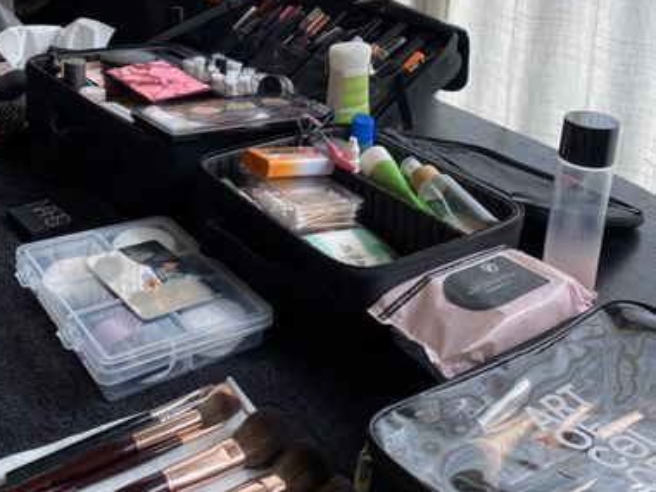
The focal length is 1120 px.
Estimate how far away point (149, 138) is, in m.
0.90
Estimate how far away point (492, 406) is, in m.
0.62
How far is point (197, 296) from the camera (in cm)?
78.6
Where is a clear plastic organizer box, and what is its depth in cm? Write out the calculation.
Pixel: (125, 328)
Opposite edges: (18, 275), (261, 335)
Size in pixels = √((261 - 18)² + (335 - 275)²) = 250 px
Real size ≈ 17.1 cm
Distance from the camera = focal length × real size / size in pixels = 1120 × 17.1 / 250 = 76.6 cm
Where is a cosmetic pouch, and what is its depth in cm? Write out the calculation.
Pixel: (321, 275)
Opposite edges: (204, 244), (515, 244)
Size in pixels = 515 - 204 = 311 px
Real size ≈ 21.4 cm
Distance from the camera = focal length × real size / size in pixels = 1120 × 21.4 / 311 = 77.1 cm
